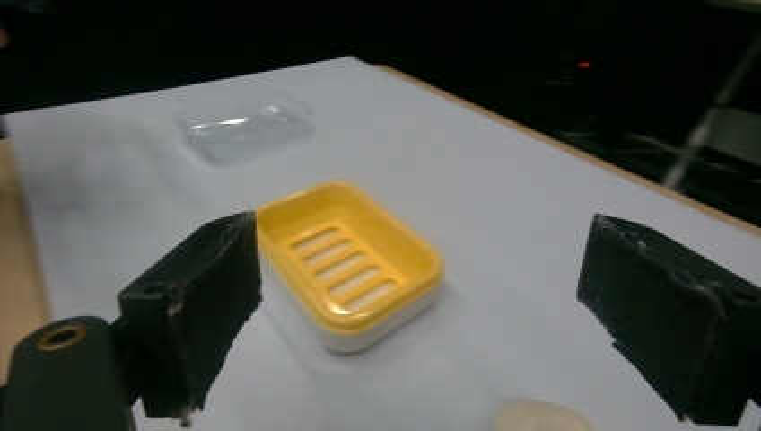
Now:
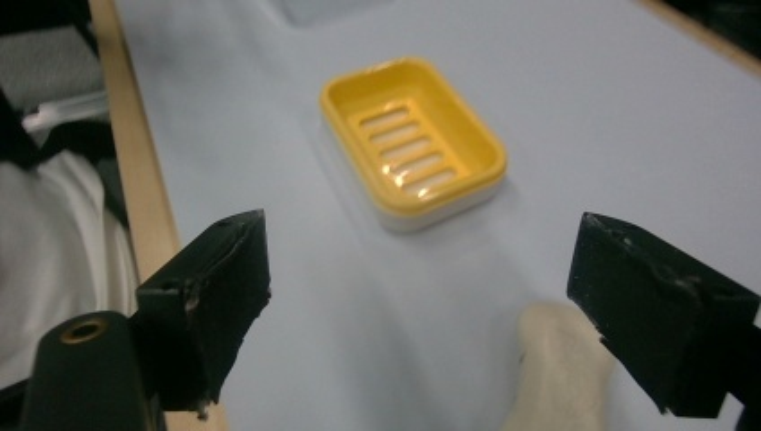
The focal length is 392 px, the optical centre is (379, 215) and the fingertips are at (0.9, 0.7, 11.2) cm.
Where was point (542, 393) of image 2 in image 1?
out of view
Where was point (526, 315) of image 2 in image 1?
[500, 418]
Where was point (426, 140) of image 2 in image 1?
[360, 256]
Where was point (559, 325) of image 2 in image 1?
[537, 425]
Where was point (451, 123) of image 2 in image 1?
[382, 235]
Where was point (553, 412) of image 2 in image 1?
out of view
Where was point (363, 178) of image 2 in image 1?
[302, 300]
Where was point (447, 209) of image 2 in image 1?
[394, 319]
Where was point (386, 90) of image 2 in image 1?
[314, 213]
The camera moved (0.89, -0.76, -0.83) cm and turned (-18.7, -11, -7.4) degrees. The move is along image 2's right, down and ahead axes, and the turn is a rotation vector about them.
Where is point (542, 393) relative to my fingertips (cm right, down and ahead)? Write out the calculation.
In image 1: out of view, so can't triangulate
Estimated depth ≈ 18.3 cm
Right of the camera = (x − centre x) × depth / focal length = (542 − 379) × 18.3 / 392 = 7.6 cm
Down from the camera = (y − centre y) × depth / focal length = (393 − 215) × 18.3 / 392 = 8.3 cm
From the fingertips = (right, down, depth) − fingertips = (7.6, 8.3, 18.3) − (0.9, 0.7, 11.2) = (6.7, 7.6, 7.1) cm
Between the fingers? no
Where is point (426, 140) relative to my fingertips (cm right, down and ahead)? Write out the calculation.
In image 1: (360, 256)
Lens distortion: small
With the camera's turn undone = (360, 256) rotated by (18.7, 11, 7.4) degrees = (440, 128)
Shift in x = 440 − 426 = 14 px
Pixels from centre = 440 − 379 = 61 px
Depth = (focal length × move right − pixels from centre × move ahead) / shift = (392 × 0.89 − 61 × (-0.83)) / 14 = (348.88 − (-50.63)) / 14 = 399.51 / 14 = 28.5 cm
Right of the camera = (x − centre x) × depth / focal length = (426 − 379) × 28.5 / 392 = 3.4 cm
Down from the camera = (y − centre y) × depth / focal length = (140 − 215) × 28.5 / 392 = -5.5 cm
From the fingertips = (right, down, depth) − fingertips = (3.4, -5.5, 28.5) − (0.9, 0.7, 11.2) = (2.5, -6.2, 17.3) cm
Between the fingers? no
